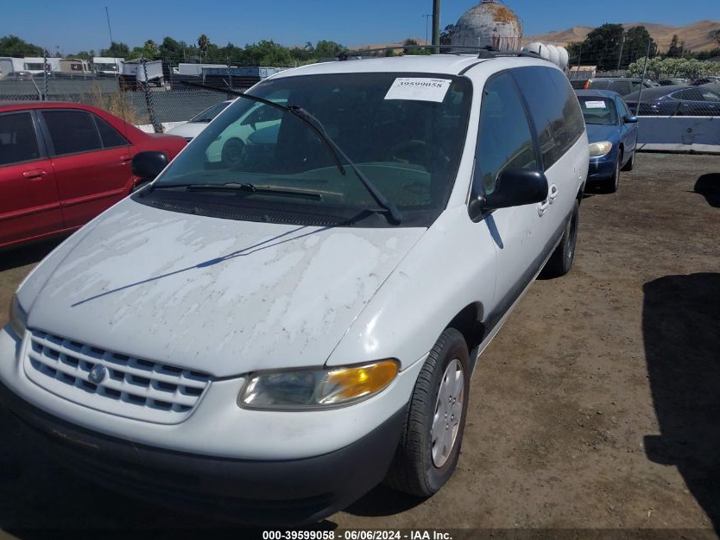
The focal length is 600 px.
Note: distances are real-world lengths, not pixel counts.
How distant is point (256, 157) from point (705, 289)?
4.09 meters

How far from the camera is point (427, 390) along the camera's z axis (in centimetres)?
234

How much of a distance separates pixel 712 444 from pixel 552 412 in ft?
2.60

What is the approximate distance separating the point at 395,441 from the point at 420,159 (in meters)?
1.41

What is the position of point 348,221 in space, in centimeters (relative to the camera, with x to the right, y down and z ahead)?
(-5, -21, 265)

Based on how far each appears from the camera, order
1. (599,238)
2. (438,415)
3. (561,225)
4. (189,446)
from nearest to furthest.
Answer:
(189,446), (438,415), (561,225), (599,238)

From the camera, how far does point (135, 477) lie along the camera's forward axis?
6.82 feet

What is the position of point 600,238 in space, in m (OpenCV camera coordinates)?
(2.71, -0.35, 6.76)

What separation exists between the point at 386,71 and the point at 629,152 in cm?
852

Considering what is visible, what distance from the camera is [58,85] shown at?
2166 centimetres

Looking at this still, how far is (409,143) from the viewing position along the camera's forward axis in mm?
3040

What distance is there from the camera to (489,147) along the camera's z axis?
3.17 metres

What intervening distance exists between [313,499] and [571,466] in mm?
1495

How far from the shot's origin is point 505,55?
4.13m

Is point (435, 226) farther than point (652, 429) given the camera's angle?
No

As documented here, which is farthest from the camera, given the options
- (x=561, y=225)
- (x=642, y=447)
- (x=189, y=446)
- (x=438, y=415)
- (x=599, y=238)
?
(x=599, y=238)

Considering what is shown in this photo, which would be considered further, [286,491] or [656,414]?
[656,414]

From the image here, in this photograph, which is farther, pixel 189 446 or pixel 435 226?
pixel 435 226

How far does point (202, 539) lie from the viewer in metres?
2.53

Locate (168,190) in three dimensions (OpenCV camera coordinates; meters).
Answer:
(-1.02, -0.42, 3.21)

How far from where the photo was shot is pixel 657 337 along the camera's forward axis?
4.30 meters

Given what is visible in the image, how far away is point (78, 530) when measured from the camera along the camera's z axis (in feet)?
8.40

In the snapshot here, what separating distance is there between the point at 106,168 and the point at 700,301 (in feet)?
18.5
